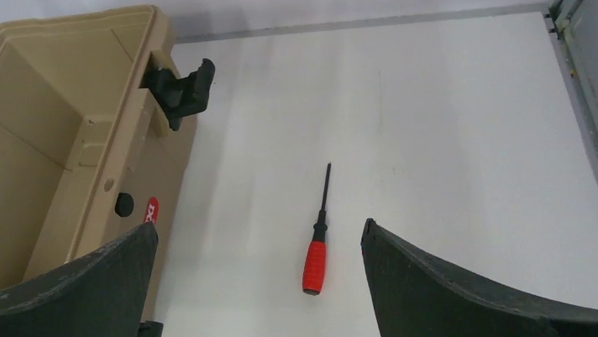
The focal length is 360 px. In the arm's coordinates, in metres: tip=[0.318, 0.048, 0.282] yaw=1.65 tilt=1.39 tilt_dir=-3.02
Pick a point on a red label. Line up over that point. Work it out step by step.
Red label: pixel (151, 207)
Spot straight below the gripper: (314, 323)
Error right in the picture ≈ -0.167 m
Error up in the picture ≈ 0.118 m
Picture right, in the arm's axes = (cos(yaw), sin(yaw)) = (cos(1.65), sin(1.65)) = (-0.079, 0.997)
Picture up, in the arm's axes = (-sin(yaw), cos(yaw)) = (-0.997, -0.079)
Move = error right * picture right + error up * picture up = -0.167 * (-0.079, 0.997) + 0.118 * (-0.997, -0.079) = (-0.104, -0.176) m
Target = tip + move = (0.318, 0.048) + (-0.104, -0.176) = (0.214, -0.128) m
Distance to move = sqrt((-0.104)^2 + (-0.176)^2) = 0.204 m
Lined up before the move (within 0.02 m)? 0.204 >= 0.02, so no
